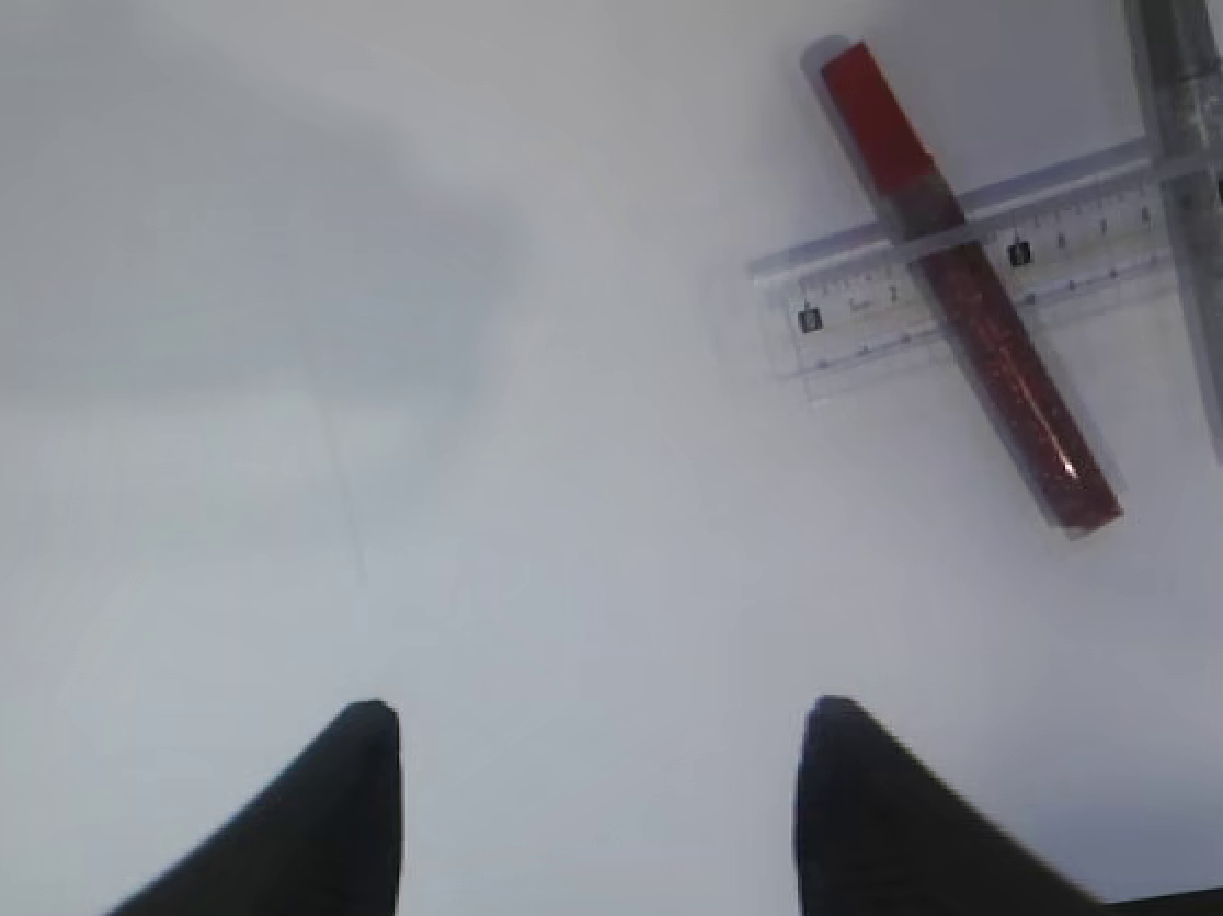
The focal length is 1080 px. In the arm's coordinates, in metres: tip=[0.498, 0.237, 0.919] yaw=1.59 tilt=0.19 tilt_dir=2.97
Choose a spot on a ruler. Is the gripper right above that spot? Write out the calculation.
Ruler: pixel (1072, 231)
Where the gripper would land: (569, 507)
Gap right in the picture ≈ 0.116 m
Gap up in the picture ≈ 0.069 m
Picture right, in the arm's axes = (cos(yaw), sin(yaw)) = (cos(1.59), sin(1.59)) = (-0.019, 1.000)
Picture up, in the arm's axes = (-sin(yaw), cos(yaw)) = (-1.000, -0.019)
Move = gap right × picture right + gap up × picture up = 0.116 × (-0.019, 1.000) + 0.069 × (-1.000, -0.019) = (-0.071, 0.115) m
Goal = tip + move = (0.498, 0.237) + (-0.071, 0.115) = (0.427, 0.352) m
Length of the move = √((-0.071)² + 0.115²) = 0.135 m
Lined up (within 0.02 m)? 0.135 ≥ 0.02, so no
